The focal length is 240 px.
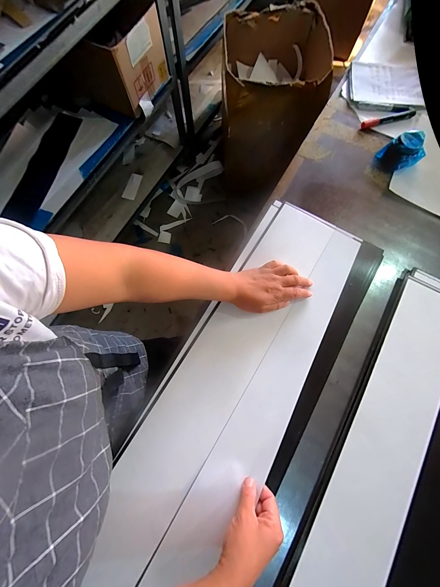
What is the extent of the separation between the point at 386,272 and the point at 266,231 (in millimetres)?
255

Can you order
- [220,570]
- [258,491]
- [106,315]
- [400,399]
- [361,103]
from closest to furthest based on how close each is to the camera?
[220,570] → [258,491] → [400,399] → [361,103] → [106,315]

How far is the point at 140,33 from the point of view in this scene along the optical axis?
77.2 centimetres

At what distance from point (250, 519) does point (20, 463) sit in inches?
11.60

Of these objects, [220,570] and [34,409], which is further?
[220,570]

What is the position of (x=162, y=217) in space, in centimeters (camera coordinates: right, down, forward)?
(-34.7, -46.1, 144.1)

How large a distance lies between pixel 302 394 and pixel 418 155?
562 millimetres

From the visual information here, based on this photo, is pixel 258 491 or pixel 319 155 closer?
pixel 258 491

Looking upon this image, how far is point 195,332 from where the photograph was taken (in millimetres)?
452

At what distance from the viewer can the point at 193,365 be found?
1.442 ft

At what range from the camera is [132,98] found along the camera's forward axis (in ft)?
2.920

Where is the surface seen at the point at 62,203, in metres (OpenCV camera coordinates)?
(-0.592, -0.337, 0.897)

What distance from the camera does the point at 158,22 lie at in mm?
805

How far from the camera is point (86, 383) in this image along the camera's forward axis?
0.259 m

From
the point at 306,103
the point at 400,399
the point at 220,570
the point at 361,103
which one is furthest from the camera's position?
the point at 306,103

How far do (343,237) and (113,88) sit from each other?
93.0cm

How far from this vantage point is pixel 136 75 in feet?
2.765

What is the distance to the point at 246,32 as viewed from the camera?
1094 mm

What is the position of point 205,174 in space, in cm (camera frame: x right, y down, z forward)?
(-8.8, -73.7, 147.2)

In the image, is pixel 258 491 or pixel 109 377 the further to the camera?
pixel 109 377

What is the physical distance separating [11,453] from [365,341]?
0.505 metres

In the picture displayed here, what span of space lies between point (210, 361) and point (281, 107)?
110.6cm

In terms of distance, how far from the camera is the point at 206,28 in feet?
3.372
